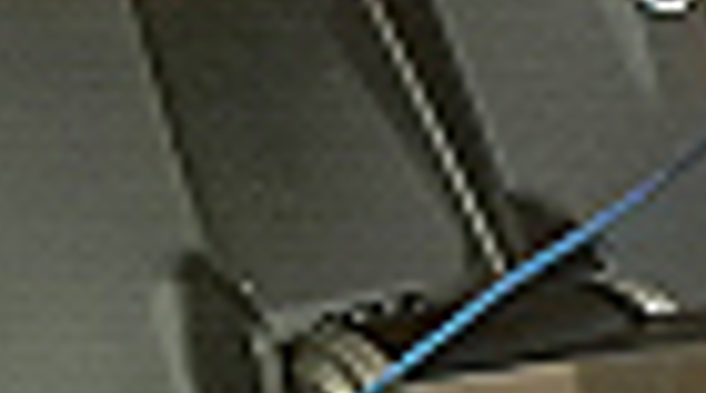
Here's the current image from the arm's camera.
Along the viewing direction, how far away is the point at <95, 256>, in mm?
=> Approx. 428 mm.
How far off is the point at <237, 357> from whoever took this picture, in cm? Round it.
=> Approx. 43 cm.
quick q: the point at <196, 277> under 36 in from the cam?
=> Yes.
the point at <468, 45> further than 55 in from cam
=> No.
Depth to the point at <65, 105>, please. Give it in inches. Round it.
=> Approx. 18 in.
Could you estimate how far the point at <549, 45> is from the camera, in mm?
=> Approx. 615 mm.
